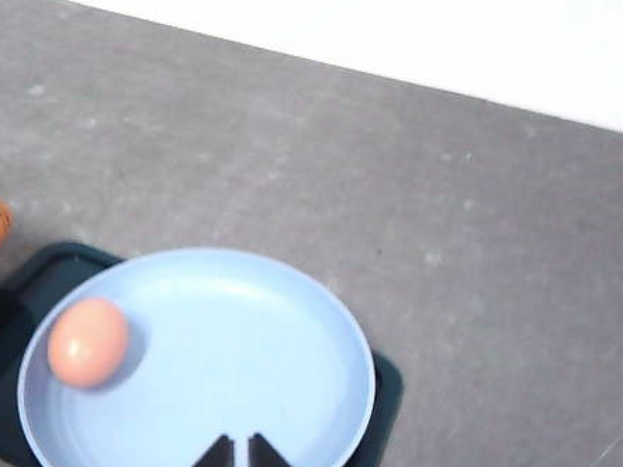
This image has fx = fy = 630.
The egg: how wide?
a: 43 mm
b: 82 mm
a: 43 mm
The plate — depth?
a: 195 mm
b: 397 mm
b: 397 mm
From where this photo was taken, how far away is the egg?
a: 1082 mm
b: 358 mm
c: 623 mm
b: 358 mm
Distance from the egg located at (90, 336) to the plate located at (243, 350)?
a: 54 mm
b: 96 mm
b: 96 mm
